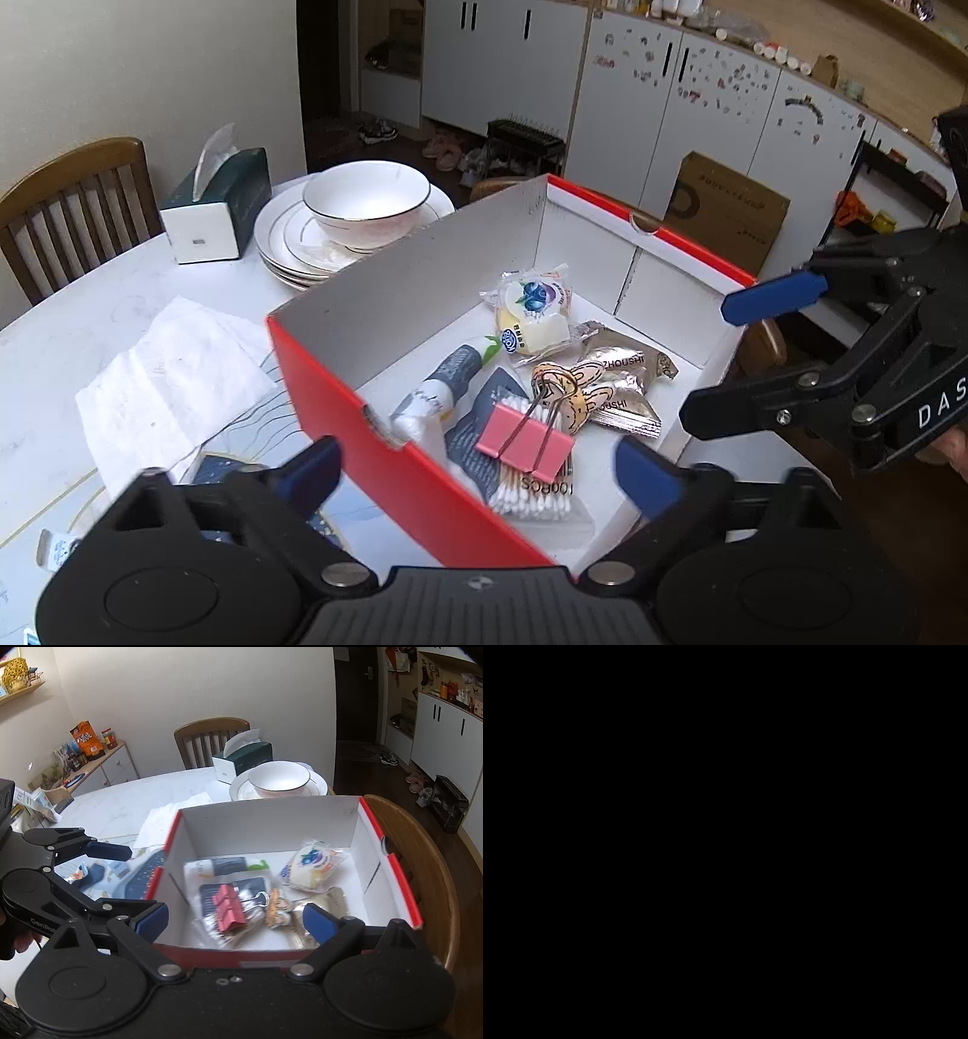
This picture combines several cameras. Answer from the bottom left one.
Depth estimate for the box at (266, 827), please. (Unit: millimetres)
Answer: 347
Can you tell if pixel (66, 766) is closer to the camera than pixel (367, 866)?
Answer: No
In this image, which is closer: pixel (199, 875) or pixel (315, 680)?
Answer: pixel (199, 875)
